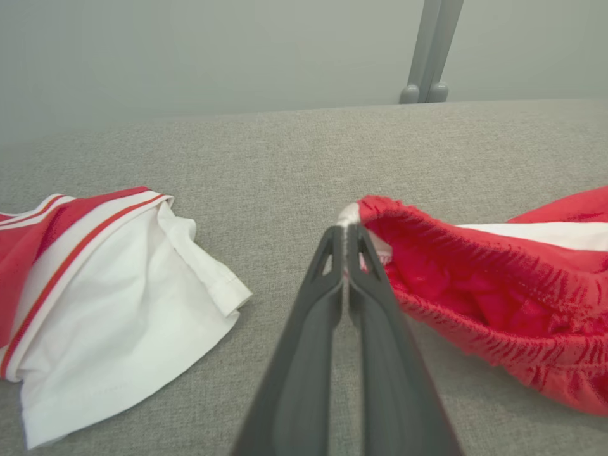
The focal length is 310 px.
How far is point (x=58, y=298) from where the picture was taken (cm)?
16.4 cm.
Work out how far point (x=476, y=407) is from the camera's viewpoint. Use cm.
14.7 cm.
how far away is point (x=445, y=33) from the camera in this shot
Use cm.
54.2 cm.
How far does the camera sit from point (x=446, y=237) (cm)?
13.2 cm.
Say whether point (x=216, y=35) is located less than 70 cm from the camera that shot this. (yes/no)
Yes.
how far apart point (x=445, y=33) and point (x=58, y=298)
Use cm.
67.6 cm.
